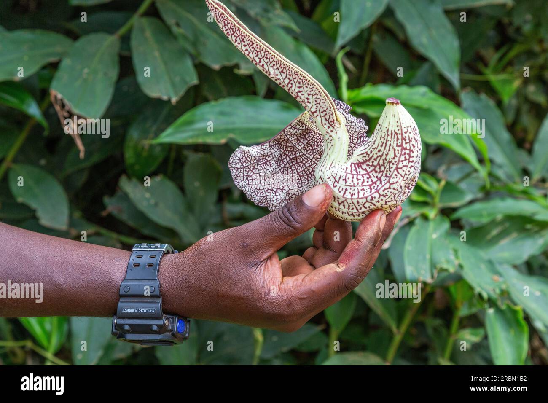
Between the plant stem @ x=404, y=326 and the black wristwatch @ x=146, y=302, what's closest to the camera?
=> the black wristwatch
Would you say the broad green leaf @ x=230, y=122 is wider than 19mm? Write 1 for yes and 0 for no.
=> 1
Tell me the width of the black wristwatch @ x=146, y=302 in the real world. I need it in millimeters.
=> 49mm
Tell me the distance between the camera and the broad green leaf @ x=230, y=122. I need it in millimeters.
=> 751mm
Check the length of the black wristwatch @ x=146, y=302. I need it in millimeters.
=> 72mm
